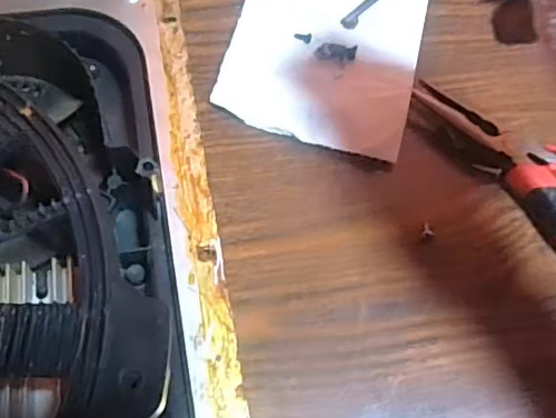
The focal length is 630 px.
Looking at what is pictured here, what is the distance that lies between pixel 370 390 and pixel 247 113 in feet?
0.491

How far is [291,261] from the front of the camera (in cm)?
29.7

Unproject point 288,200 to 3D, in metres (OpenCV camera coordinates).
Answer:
(0.005, -0.004, 0.311)

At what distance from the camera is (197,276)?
0.930 ft

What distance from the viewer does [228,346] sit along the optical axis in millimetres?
274

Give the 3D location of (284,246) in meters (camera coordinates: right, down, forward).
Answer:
(0.003, 0.018, 0.300)

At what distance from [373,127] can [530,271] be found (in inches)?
4.08

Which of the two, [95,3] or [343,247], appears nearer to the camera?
[343,247]

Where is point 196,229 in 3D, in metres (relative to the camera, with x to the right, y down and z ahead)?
(-0.039, 0.010, 0.294)

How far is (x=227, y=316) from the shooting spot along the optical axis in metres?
0.279

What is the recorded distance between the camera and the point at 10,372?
0.228 metres

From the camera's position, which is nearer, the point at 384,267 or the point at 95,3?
the point at 384,267

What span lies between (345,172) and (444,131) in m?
0.061

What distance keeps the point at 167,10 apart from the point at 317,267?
0.170 meters

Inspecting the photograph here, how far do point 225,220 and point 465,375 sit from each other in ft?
0.425

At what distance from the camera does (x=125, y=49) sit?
0.307 metres

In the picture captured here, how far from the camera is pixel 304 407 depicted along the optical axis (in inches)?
10.59

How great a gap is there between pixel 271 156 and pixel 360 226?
57 mm

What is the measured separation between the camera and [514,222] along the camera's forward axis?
12.39 inches

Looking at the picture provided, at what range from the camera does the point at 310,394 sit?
0.272 m
